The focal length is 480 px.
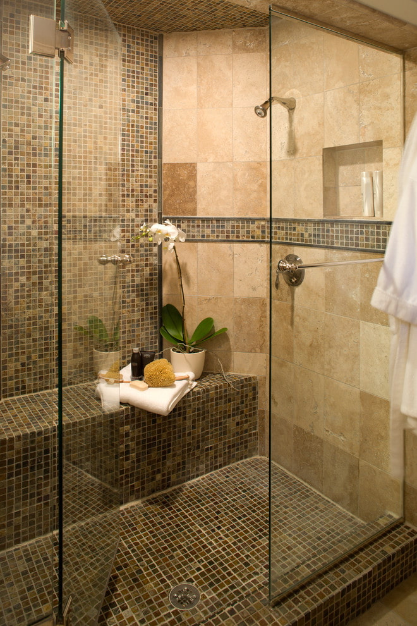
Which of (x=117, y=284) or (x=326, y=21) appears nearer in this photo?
(x=326, y=21)

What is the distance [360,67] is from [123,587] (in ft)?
6.38

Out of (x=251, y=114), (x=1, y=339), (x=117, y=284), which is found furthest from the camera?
(x=251, y=114)

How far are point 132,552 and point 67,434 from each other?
3.09 feet

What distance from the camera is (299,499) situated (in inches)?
63.0

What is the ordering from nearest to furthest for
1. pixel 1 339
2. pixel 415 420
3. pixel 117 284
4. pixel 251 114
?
pixel 1 339, pixel 415 420, pixel 117 284, pixel 251 114

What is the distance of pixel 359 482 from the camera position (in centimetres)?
173

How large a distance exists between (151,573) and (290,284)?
1.18 meters

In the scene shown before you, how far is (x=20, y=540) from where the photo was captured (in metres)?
1.13

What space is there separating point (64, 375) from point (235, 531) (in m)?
1.22

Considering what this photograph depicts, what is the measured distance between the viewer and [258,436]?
268 cm

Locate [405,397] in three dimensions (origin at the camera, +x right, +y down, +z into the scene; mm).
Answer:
(590, 253, 1443)

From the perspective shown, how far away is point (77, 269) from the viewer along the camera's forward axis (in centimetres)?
133

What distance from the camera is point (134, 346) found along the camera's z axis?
2604 mm

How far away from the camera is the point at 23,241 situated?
45.8 inches

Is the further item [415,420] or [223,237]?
[223,237]

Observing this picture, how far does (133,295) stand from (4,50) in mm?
1595

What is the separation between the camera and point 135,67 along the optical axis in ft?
8.12

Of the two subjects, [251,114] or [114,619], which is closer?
[114,619]

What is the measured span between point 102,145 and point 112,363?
757 mm

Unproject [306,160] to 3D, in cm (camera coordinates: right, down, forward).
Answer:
(30, -47, 149)

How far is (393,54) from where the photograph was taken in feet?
5.41

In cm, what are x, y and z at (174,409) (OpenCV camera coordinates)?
(-16, 47, 233)
